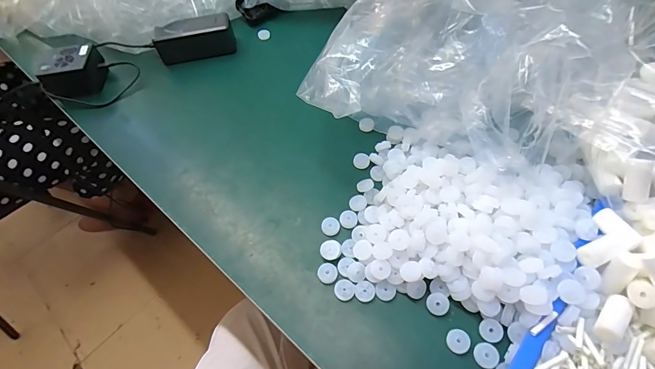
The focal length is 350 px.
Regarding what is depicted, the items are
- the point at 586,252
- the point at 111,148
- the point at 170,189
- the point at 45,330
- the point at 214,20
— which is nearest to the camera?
the point at 586,252

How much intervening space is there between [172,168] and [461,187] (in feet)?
1.26

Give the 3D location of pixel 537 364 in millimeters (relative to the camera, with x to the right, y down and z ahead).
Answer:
(178, 153, 301)

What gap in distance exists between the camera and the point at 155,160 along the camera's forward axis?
0.52 meters

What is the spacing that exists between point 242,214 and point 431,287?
23.7cm

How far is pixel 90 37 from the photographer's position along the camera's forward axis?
70.8 centimetres

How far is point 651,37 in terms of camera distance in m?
0.43

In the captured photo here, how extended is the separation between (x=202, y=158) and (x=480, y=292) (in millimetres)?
394

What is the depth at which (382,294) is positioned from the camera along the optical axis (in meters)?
0.37

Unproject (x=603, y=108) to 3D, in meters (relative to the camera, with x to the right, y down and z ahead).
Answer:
(0.282, -0.077, 0.362)

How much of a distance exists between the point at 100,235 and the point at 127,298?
1.102 ft

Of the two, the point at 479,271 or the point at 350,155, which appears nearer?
the point at 479,271

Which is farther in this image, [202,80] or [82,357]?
[82,357]

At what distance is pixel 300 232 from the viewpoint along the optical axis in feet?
1.38

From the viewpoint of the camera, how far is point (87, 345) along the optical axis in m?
1.15

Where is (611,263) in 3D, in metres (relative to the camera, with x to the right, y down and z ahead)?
(0.257, 0.071, 0.321)

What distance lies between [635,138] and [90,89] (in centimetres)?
79.3

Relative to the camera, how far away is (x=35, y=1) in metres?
0.74

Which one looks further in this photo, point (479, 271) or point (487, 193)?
point (487, 193)

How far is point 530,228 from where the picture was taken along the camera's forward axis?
1.164 ft

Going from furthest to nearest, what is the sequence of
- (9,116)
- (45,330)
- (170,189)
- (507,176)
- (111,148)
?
1. (45,330)
2. (9,116)
3. (111,148)
4. (170,189)
5. (507,176)

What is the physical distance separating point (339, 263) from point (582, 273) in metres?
0.23

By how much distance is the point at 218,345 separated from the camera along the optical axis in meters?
0.57
